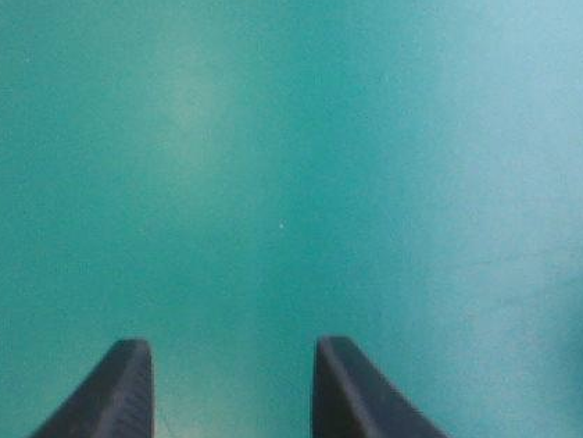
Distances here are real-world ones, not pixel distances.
Operator: Give me the direct distance from pixel x=39, y=10 to pixel x=102, y=38. Roughly is fine.
Robot: The actual distance between pixel x=39, y=10 and pixel x=102, y=38 is close to 6cm.
Operator: Which is further off, pixel x=102, y=38 or pixel x=236, y=401?
Robot: Of pixel x=102, y=38 and pixel x=236, y=401, the more distant from the viewpoint is pixel x=102, y=38.
Operator: Which is the more faraway one, pixel x=486, y=434 or pixel x=164, y=207?
Robot: Between pixel x=486, y=434 and pixel x=164, y=207, the greater distance from the camera belongs to pixel x=164, y=207.
Operator: Need depth of pixel x=381, y=104 from the camera. Roughly is fine.
Robot: Pixel x=381, y=104 has a depth from the camera of 37cm.
Operator: how far away is pixel x=39, y=10 from the camera in this shot
Roughly is fine.
Robot: Along the camera's viewing axis, pixel x=39, y=10 is 44cm out.
Operator: is pixel x=102, y=50 closer than 20cm to the camera
(Y/N)
Robot: N
Operator: So how far is pixel x=164, y=207 from pixel x=102, y=50? Roughly is fine.
Robot: Measured in 3D, the distance from pixel x=164, y=207 to pixel x=102, y=50 is 12cm.
